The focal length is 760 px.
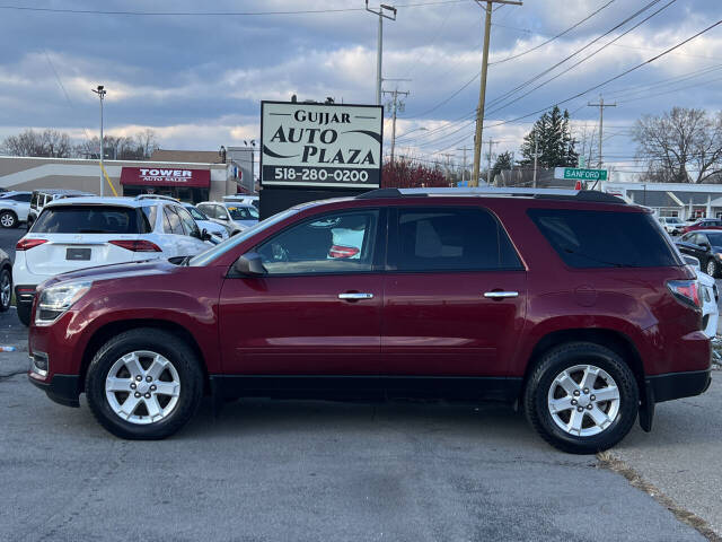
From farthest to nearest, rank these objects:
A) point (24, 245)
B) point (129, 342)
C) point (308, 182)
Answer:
point (308, 182), point (24, 245), point (129, 342)

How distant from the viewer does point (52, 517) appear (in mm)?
4117

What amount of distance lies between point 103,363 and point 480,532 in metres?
2.96

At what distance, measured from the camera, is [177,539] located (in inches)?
153

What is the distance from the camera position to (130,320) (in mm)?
5547

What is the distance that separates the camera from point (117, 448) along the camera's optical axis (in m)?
5.39

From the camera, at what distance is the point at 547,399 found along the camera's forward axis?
18.1 ft

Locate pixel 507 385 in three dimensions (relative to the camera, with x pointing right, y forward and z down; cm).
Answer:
(107, 556, 84)

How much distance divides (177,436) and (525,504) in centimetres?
264

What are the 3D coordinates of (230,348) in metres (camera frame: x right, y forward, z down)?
(-0.94, 5.49, 0.56)

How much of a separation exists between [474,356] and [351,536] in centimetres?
193

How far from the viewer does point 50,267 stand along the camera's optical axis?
9.15 metres

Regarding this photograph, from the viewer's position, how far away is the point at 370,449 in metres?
5.46

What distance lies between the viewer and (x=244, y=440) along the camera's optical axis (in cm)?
562

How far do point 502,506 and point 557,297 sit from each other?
1718mm

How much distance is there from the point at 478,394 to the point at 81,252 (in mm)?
5637

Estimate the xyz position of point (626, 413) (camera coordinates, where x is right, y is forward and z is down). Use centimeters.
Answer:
(192, 548, 103)

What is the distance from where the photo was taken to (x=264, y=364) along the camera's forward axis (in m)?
5.50

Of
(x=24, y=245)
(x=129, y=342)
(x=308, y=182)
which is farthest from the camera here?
(x=308, y=182)

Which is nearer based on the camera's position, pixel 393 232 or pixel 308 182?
pixel 393 232

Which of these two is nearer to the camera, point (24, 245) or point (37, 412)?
point (37, 412)

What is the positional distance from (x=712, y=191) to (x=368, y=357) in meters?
74.5

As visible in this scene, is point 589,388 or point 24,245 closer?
point 589,388
